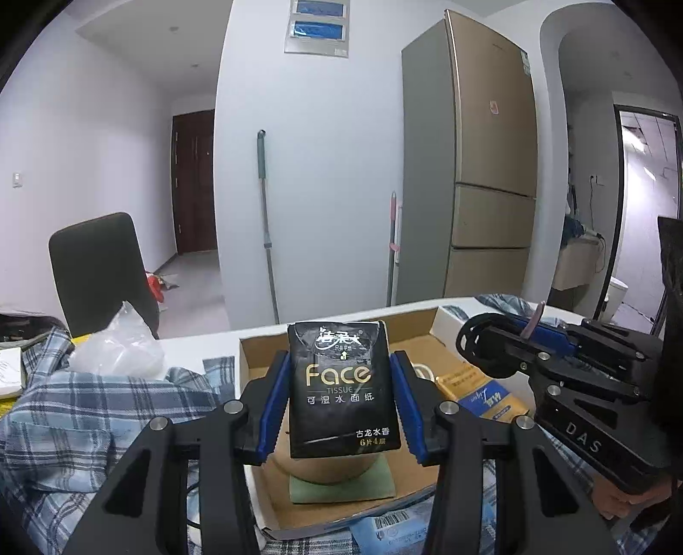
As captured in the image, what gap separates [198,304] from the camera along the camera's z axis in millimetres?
2067

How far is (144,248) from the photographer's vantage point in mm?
2379

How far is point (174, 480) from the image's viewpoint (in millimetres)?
44

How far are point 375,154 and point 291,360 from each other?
1.316 metres

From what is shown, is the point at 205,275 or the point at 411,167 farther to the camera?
the point at 205,275

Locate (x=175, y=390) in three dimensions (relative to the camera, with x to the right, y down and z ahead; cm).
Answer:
(-14.2, 9.5, 17.7)

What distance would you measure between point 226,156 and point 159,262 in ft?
8.275

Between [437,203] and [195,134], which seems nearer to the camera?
[437,203]

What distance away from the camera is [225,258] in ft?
3.959

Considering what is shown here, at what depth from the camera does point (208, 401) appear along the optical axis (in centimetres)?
18.9

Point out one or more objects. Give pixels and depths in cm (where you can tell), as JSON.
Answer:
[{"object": "dark chair", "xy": [101, 274]}, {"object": "clear plastic bag", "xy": [119, 347]}, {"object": "open cardboard box", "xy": [256, 355], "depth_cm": 24.6}, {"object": "fridge", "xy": [479, 171], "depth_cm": 86.0}]

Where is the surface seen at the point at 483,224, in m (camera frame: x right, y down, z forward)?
(0.572, -0.219, 0.943)

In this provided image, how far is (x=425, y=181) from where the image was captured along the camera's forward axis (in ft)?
3.587

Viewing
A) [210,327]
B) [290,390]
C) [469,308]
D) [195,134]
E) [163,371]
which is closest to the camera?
[290,390]

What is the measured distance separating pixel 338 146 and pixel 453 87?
2.032 feet

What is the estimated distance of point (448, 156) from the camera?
35.15 inches

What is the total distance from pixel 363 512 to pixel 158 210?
12.117ft

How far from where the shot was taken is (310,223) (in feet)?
4.147
